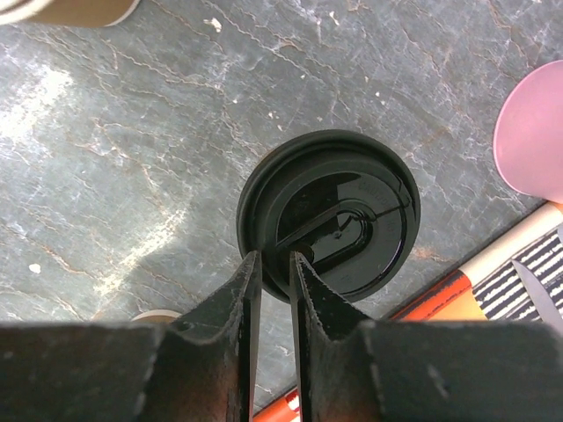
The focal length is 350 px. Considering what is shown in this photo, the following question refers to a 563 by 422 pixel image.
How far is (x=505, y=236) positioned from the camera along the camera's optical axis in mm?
288

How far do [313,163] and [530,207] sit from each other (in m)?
0.251

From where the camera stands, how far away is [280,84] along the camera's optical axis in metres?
0.229

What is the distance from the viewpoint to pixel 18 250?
230 mm

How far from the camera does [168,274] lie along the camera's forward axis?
254 millimetres

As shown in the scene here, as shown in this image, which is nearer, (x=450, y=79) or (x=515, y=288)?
(x=450, y=79)

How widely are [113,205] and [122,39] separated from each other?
0.105m

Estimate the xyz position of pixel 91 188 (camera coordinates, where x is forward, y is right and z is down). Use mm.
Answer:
(227, -125, -15)

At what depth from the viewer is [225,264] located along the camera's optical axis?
25.9 centimetres

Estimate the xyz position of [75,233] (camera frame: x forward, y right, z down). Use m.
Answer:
(0.234, -0.140, 0.015)

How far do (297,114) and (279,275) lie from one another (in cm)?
12.7

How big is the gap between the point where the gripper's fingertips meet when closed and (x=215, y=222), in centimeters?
11.0

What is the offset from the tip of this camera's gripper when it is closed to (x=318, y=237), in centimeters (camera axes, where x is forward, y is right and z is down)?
(0.2, 1.9, -0.9)

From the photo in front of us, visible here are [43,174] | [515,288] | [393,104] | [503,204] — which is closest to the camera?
[43,174]

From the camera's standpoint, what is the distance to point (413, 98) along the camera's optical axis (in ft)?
0.813

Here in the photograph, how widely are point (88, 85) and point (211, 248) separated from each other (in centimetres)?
13.2

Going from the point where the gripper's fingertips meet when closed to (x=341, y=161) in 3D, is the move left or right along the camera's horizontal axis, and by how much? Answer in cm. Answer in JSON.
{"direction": "right", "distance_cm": 2.8}

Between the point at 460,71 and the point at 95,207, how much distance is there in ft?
0.902

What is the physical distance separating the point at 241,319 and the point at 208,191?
0.171 meters

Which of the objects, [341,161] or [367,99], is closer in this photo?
[341,161]

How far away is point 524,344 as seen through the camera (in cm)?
3.3

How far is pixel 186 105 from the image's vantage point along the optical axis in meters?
0.223

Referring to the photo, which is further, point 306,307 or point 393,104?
point 393,104

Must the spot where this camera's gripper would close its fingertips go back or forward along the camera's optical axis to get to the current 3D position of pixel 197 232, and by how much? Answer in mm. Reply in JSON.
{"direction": "forward", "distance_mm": 100}

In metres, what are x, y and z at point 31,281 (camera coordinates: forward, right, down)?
(0.238, -0.174, 0.049)

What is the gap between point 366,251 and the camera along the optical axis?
0.514 feet

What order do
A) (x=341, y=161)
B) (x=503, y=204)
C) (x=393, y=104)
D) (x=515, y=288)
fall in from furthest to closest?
(x=515, y=288), (x=503, y=204), (x=393, y=104), (x=341, y=161)
